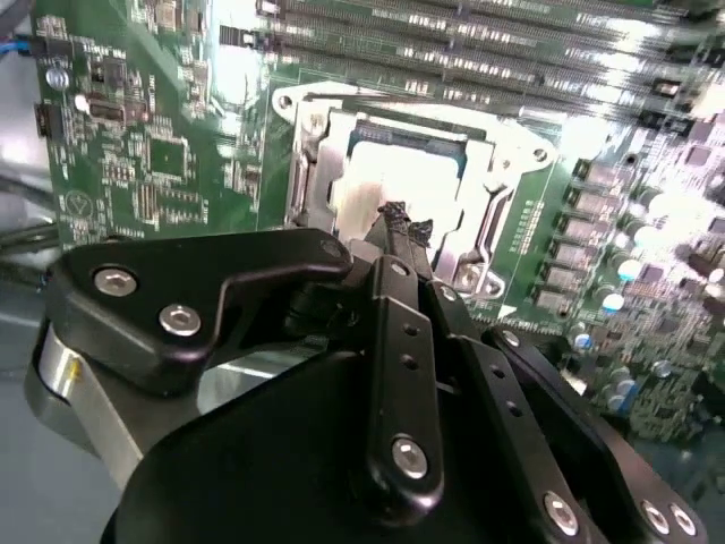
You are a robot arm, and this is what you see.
Query: What's the camera depth reading for point (704, 219) (meters)?
Result: 0.165
Query: Which one is closer to the lens, point (689, 363) or point (236, 314), in this image?
Result: point (236, 314)
Query: What's the camera depth reading for point (206, 162) (meters)?
Result: 0.176
